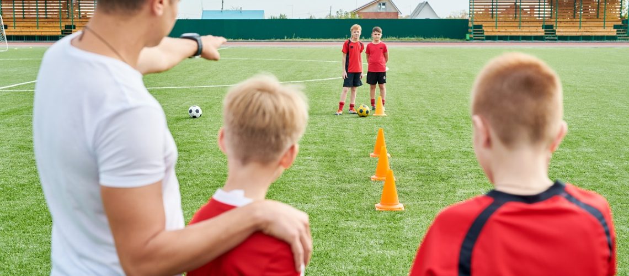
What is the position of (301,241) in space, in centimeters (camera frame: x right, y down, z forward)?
(-4, 31, 190)

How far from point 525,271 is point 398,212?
13.5ft

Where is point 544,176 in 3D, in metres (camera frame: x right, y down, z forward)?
(0.69, 0.12, 1.93)

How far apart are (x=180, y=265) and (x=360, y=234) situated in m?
3.67

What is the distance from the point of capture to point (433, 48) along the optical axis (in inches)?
1560

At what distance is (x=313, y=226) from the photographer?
5500 mm

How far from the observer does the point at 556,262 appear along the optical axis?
181 cm

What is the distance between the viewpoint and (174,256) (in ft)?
5.70

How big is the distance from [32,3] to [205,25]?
15131mm

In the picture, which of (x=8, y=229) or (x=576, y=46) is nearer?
(x=8, y=229)

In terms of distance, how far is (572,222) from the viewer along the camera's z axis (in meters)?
1.80

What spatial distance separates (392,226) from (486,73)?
3.63m

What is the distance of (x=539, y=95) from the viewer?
6.36ft

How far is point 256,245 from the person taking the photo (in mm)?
1855

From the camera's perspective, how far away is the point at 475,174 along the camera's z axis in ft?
24.1

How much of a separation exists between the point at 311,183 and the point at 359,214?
1.16 m

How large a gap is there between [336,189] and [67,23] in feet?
174

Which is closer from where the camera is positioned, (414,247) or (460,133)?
(414,247)

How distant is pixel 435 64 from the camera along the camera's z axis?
82.6ft

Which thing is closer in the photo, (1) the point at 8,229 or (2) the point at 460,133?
(1) the point at 8,229

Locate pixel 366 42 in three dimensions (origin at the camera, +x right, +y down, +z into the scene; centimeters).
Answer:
(372, -683, 4575)

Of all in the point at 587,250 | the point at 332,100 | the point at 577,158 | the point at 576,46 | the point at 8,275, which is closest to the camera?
the point at 587,250

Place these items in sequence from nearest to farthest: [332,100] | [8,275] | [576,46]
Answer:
[8,275]
[332,100]
[576,46]
